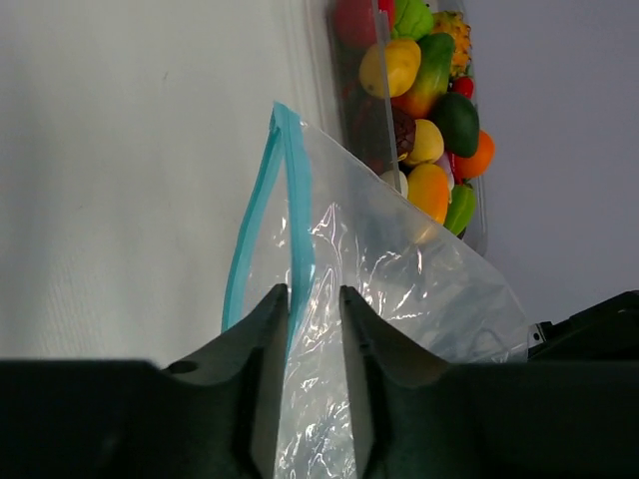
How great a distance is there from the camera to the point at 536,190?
80.2cm

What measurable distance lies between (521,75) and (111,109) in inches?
29.74

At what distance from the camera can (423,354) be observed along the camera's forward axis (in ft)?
0.27

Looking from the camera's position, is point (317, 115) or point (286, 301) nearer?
point (286, 301)

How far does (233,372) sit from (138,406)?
0.120 feet

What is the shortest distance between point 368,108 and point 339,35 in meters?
0.10

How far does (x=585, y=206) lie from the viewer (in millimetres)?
761

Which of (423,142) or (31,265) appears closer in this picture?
(31,265)

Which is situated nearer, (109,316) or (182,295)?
(109,316)

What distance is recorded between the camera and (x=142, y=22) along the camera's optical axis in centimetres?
30.6

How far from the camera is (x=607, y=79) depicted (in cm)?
68.8

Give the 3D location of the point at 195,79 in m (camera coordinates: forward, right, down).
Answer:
(0.342, -0.111, -0.145)

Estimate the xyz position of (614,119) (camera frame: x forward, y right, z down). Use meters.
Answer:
(0.698, 0.532, -0.225)

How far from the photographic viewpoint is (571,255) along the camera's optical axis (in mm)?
800

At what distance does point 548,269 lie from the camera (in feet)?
2.73

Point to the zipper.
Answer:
[298, 201]

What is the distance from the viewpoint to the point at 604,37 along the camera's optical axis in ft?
2.22

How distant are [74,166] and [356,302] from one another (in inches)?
9.63
